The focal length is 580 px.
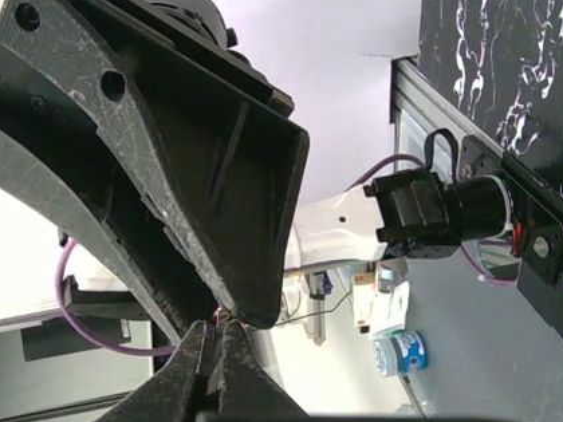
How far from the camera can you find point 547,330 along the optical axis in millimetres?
579

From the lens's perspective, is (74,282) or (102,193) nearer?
(102,193)

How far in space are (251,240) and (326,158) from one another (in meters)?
0.759

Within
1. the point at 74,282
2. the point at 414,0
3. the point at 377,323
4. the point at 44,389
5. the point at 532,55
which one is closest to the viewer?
the point at 74,282

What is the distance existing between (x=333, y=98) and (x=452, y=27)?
8.70 inches

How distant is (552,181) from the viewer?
1.761 feet

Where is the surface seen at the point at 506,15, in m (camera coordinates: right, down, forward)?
(0.209, -0.182, 0.573)

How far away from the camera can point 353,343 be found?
4.917 ft

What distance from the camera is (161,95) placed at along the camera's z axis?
18.7 cm

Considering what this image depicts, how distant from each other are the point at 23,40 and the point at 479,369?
0.715m

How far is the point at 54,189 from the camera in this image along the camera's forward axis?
0.181m

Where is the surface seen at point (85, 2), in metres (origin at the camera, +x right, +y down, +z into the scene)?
(-0.059, -0.062, 0.176)

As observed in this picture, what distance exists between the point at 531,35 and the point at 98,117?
0.473 metres

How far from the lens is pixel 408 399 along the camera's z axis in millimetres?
1093

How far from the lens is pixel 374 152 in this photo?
93.0cm

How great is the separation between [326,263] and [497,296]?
0.226 m

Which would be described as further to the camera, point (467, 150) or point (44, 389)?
point (44, 389)

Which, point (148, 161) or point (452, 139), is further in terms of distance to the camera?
point (452, 139)

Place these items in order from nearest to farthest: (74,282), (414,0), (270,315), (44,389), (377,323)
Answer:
(270,315), (74,282), (414,0), (377,323), (44,389)

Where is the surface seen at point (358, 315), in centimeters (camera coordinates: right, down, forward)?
(14.8, 20.5, 113.0)

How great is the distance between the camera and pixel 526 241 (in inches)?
23.11

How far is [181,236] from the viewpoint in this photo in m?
0.154
